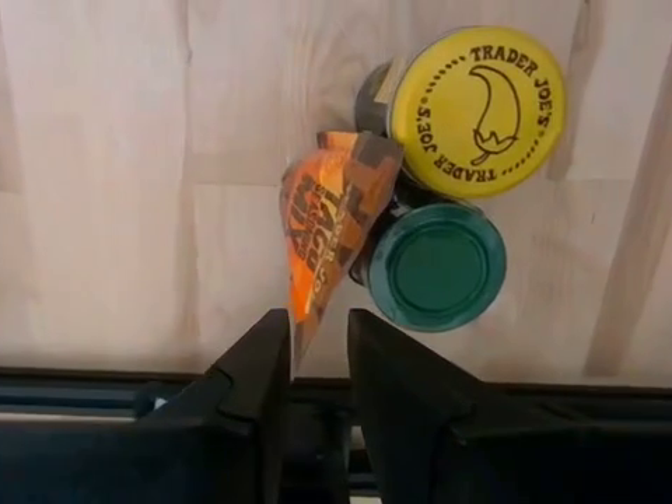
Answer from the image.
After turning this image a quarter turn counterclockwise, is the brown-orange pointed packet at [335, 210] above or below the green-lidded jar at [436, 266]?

below

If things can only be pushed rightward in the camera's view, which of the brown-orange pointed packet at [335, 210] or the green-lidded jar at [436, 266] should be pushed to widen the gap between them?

the green-lidded jar

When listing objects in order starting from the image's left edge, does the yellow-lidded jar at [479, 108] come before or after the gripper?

after

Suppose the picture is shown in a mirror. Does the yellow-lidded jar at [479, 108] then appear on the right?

no

